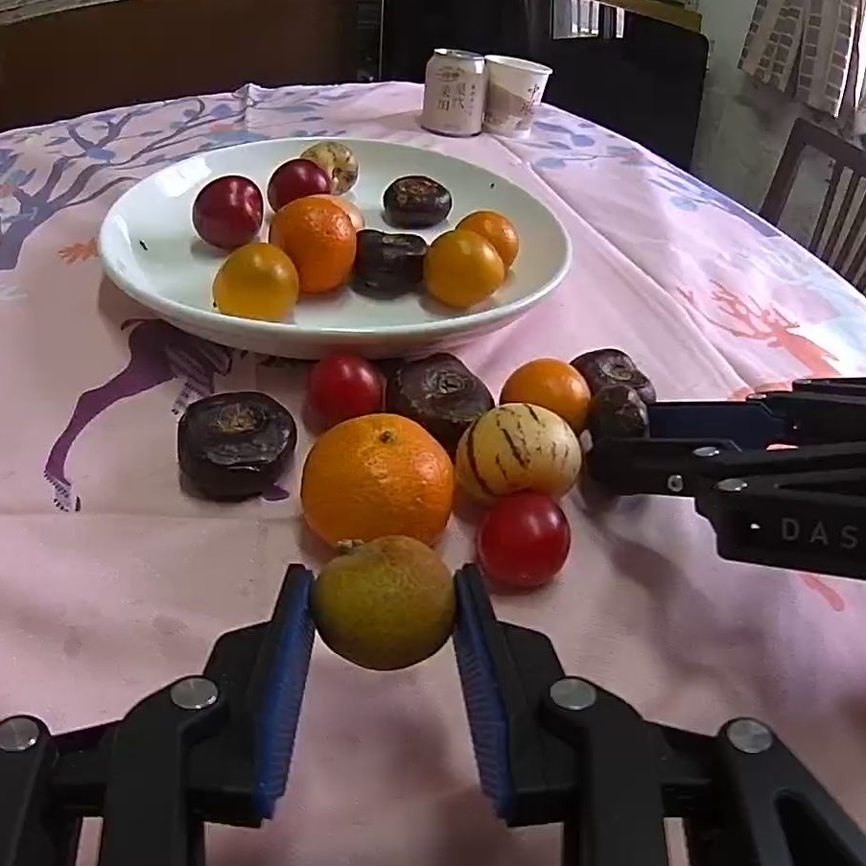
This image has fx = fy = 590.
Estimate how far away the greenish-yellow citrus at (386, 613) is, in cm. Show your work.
Physical size ≈ 2.6 cm
Opposite edges: (369, 540), (399, 669)
Size in pixels = √((399 − 369)² + (669 − 540)²) = 132 px
Depth = focal length × physical size / size in pixels = 590 × 2.6 / 132 = 11.6 cm
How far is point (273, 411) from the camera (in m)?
0.207
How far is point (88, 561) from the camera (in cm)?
17.3
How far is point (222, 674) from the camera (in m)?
0.086
